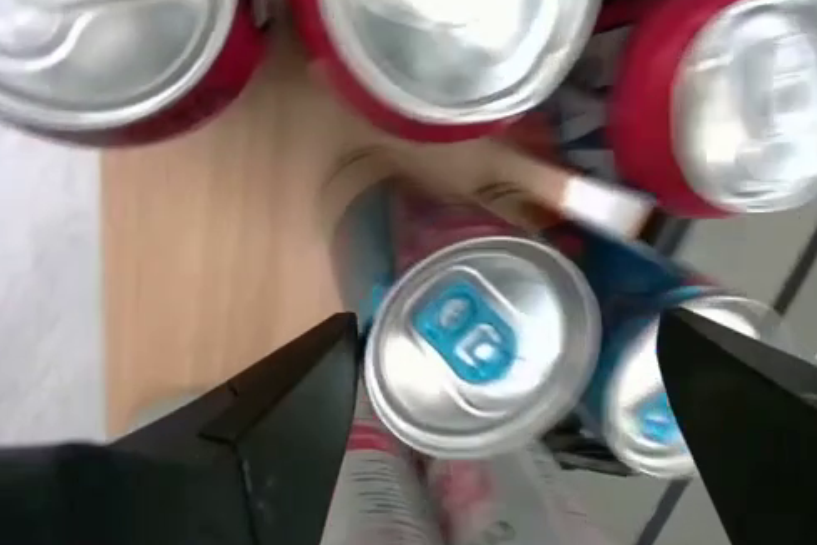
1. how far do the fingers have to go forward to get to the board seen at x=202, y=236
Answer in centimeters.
11.6
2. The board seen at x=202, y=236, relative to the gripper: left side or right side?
left
